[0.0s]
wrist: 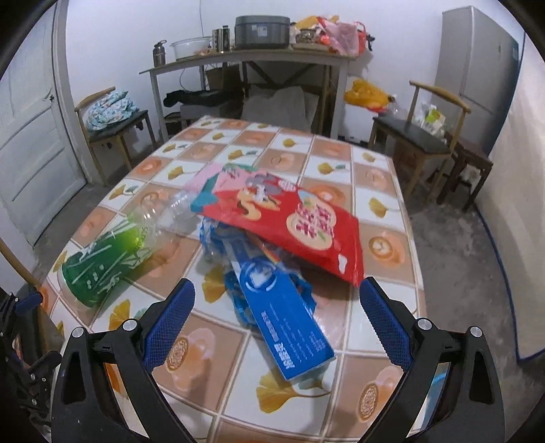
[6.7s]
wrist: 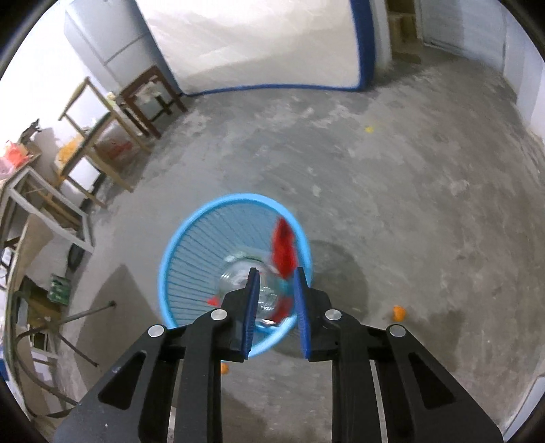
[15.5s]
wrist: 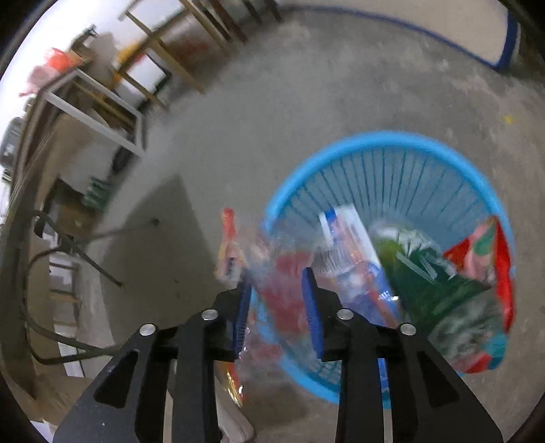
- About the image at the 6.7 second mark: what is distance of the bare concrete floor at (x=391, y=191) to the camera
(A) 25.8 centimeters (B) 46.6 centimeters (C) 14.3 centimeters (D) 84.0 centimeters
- (B) 46.6 centimeters
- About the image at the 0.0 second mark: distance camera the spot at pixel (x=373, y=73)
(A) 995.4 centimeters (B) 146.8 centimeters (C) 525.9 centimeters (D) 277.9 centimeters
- (B) 146.8 centimeters
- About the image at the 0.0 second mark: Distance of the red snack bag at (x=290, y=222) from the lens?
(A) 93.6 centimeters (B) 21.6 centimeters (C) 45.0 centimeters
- (B) 21.6 centimeters
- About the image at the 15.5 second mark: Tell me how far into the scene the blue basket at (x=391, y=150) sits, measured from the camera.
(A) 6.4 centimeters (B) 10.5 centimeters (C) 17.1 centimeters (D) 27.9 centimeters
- (C) 17.1 centimeters
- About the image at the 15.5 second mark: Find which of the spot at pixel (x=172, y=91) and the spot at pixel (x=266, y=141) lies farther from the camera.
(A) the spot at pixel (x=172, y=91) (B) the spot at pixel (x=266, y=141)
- (A) the spot at pixel (x=172, y=91)
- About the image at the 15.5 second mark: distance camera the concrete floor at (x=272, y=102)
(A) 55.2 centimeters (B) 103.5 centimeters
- (A) 55.2 centimeters
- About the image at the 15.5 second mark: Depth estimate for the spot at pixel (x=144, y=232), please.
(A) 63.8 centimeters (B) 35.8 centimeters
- (A) 63.8 centimeters
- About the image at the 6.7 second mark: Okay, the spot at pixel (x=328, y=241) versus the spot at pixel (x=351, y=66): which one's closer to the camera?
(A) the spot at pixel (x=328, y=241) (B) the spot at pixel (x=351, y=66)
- (A) the spot at pixel (x=328, y=241)
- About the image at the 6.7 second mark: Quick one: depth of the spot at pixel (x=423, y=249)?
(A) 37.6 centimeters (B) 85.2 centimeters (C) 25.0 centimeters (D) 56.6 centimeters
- (A) 37.6 centimeters
